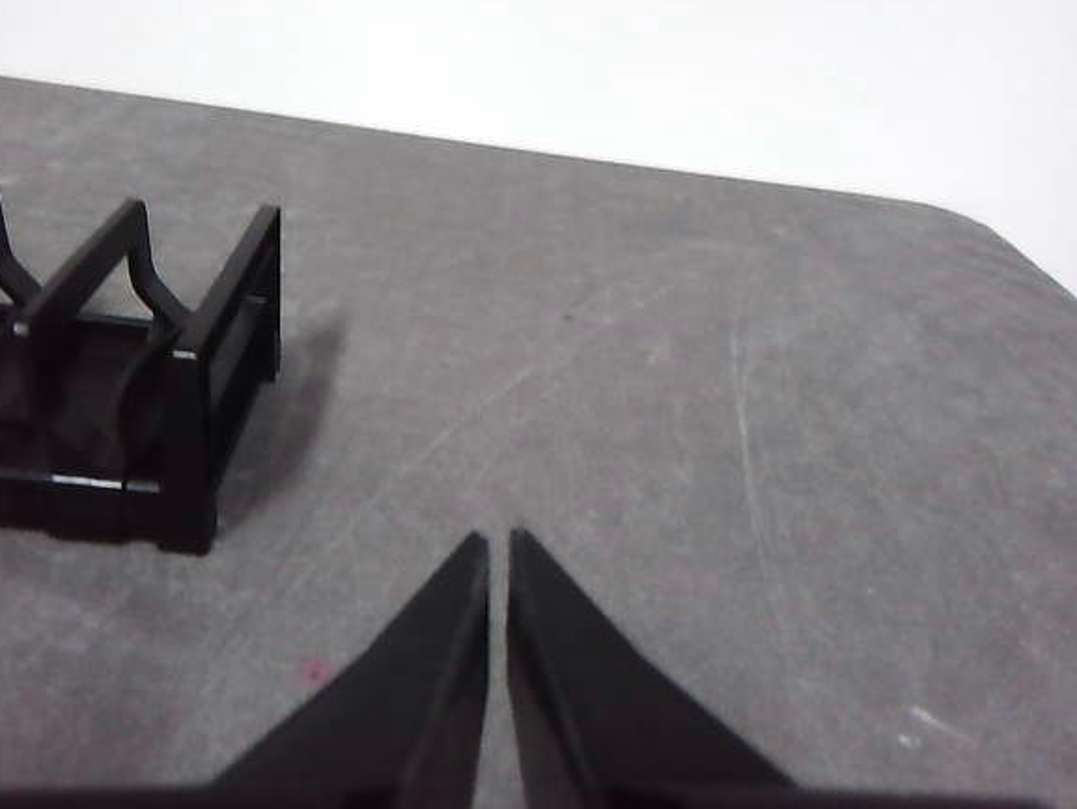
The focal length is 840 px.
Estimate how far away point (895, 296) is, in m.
0.554
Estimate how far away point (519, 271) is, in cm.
50.3
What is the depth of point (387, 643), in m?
0.089
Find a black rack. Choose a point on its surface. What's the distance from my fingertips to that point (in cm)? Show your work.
Where the fingertips would meet: at (501, 560), depth ≈ 12.3 cm
Black rack: at (66, 421), depth ≈ 27.1 cm
Forward = object depth - fingertip depth = 27.1 - 12.3 = 14.8 cm
Right of the fingertips ≈ -13.8 cm
Down from the fingertips ≈ -0.9 cm
Total distance = √(forward² + right² + down²) = √(14.8² + (-13.8)² + (-0.9)²) = 20.3 cm
